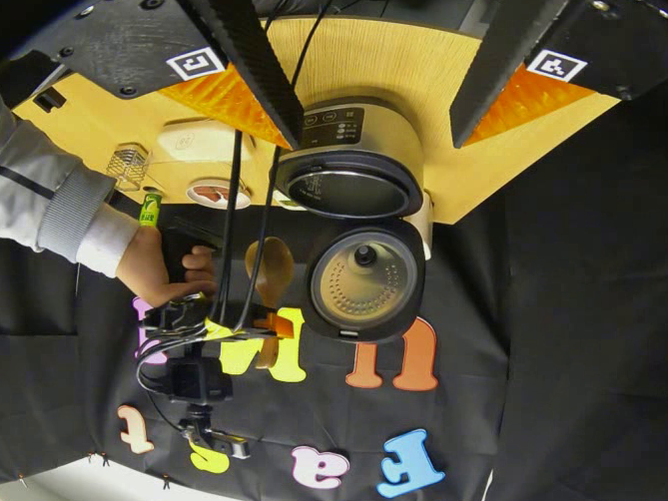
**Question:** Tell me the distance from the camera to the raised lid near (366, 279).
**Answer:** 567 millimetres

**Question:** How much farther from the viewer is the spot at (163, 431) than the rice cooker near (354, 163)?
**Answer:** 557 millimetres

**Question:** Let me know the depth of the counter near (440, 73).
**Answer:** 347 millimetres

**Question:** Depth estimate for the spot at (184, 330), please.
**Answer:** 322 millimetres

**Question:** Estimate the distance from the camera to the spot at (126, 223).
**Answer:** 336 millimetres

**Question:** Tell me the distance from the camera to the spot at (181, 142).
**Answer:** 534 millimetres

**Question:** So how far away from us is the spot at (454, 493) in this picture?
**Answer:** 829 millimetres

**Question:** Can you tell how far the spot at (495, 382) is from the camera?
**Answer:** 894 millimetres

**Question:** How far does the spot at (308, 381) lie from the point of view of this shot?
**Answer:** 992 millimetres

